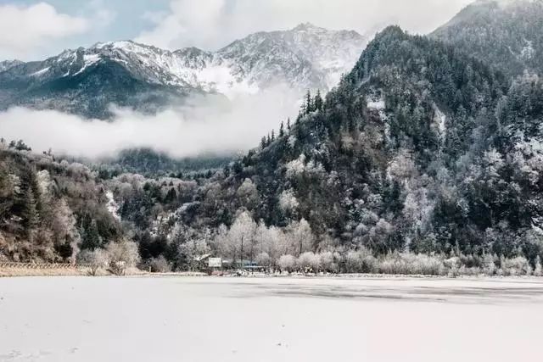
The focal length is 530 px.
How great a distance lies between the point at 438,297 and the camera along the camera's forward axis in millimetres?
67688

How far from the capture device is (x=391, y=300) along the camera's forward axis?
59.6 meters

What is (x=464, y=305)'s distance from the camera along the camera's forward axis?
54344 mm

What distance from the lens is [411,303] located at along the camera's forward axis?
5612cm

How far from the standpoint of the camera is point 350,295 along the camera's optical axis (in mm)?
68188

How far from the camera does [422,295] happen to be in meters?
73.1

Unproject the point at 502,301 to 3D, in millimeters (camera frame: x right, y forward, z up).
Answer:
(27291, 62625, -14222)

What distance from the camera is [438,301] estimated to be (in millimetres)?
60469

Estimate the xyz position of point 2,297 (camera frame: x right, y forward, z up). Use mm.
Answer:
(-22745, 44938, -9917)

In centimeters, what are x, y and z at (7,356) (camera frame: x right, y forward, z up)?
(-985, 1977, -654)

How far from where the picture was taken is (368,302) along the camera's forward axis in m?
55.7

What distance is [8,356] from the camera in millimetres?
19781

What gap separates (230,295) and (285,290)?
18363 mm

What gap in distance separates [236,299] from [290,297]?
733 cm
